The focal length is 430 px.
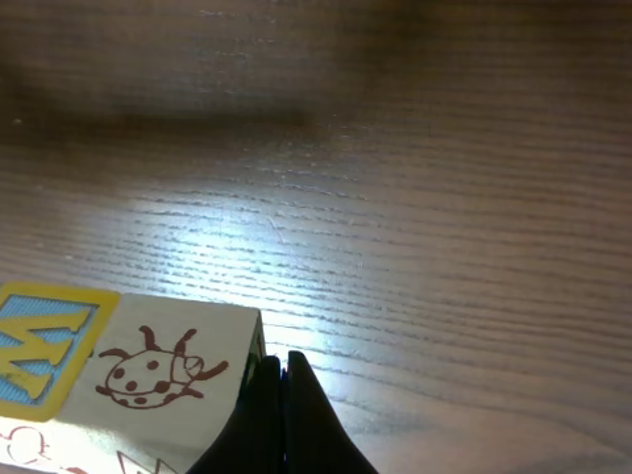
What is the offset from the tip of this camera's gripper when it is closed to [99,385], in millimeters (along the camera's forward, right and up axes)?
(-9, -35, 3)

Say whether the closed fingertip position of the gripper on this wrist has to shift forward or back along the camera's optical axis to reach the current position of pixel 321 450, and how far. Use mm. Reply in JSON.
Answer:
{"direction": "back", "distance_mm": 35}

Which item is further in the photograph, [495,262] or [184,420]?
[495,262]

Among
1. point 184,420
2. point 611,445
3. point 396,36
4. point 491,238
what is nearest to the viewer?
point 184,420

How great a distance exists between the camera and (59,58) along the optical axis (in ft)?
0.480

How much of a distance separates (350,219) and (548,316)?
0.281ft

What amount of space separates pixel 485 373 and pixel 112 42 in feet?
0.633

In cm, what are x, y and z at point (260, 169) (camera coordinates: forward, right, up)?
(15.8, -2.1, 2.5)

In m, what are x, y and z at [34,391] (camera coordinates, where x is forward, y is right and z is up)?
(0.084, -0.059, -0.033)

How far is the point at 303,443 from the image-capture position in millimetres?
61

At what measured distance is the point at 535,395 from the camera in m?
0.186

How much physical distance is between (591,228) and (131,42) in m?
0.177

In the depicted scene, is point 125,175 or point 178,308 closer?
point 178,308

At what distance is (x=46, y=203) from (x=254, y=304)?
0.313ft

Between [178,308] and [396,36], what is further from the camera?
[396,36]

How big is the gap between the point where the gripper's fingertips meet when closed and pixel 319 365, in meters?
0.093

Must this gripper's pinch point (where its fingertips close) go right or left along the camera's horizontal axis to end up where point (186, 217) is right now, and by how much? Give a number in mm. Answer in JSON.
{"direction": "left", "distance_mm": 41}

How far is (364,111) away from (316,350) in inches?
3.89

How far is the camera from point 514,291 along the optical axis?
171 mm

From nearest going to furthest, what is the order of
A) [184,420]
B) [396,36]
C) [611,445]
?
[184,420] → [396,36] → [611,445]

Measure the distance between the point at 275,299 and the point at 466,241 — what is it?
3.02 inches

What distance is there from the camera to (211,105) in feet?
0.495

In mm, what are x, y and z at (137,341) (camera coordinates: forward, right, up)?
(92, -40, -24)

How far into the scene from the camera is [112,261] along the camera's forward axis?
17.2 cm

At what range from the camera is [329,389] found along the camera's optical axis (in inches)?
7.42

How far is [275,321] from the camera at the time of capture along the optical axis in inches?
7.03

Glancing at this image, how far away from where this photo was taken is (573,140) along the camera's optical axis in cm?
15.3
